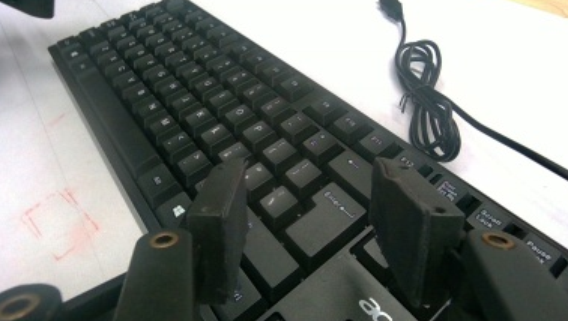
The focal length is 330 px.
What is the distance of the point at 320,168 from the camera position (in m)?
0.16

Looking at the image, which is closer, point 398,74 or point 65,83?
point 398,74

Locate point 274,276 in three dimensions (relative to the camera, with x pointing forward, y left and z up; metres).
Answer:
(0.127, 0.004, -0.046)

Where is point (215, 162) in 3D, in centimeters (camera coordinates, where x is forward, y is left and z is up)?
(17.2, 3.6, -0.1)

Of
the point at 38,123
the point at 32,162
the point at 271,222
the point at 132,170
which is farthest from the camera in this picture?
the point at 38,123

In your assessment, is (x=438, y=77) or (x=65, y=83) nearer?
(x=438, y=77)

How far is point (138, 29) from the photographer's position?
27.0 cm

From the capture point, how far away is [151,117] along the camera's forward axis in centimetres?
19.5

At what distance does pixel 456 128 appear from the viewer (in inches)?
6.68

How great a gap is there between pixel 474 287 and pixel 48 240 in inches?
7.47

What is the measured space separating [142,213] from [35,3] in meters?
0.22

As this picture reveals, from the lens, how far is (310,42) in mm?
277

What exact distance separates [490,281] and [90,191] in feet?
0.64

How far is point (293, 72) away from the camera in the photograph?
0.705ft

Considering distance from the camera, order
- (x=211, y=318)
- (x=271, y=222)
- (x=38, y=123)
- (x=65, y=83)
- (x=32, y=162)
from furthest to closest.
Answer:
(x=65, y=83)
(x=38, y=123)
(x=32, y=162)
(x=271, y=222)
(x=211, y=318)

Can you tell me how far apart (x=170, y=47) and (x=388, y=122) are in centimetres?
16.8

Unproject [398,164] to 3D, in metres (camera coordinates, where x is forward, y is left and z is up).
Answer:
(0.094, -0.033, -0.001)

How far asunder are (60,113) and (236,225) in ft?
0.72

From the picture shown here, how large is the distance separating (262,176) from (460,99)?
0.15 metres

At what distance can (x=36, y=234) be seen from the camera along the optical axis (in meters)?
0.17

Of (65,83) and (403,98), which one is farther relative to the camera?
(65,83)

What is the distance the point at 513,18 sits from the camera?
0.29 meters

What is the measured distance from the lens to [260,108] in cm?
19.0
